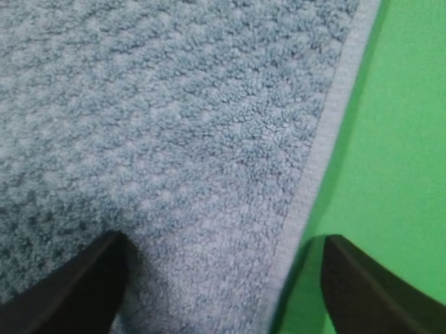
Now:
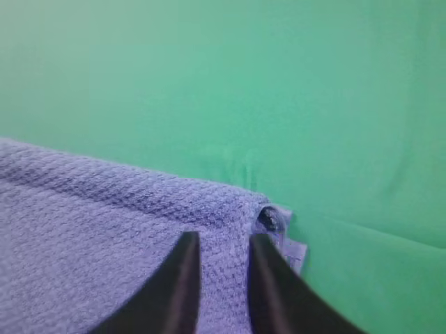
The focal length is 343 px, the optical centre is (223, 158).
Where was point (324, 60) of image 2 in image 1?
out of view
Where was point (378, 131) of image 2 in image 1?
out of view
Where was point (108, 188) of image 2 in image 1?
out of view
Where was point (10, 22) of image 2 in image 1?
out of view
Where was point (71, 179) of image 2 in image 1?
out of view
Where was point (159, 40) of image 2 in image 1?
out of view
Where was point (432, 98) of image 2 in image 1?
out of view
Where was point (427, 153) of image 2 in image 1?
out of view
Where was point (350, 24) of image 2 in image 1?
out of view
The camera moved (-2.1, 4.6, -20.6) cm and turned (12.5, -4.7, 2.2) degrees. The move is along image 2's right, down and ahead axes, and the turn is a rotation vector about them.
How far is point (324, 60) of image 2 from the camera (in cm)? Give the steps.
In image 1: out of view, so can't triangulate
Depth by eye ≈ 32.9 cm
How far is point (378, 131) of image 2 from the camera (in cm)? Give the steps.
In image 1: out of view, so can't triangulate
Depth by eye ≈ 31.6 cm
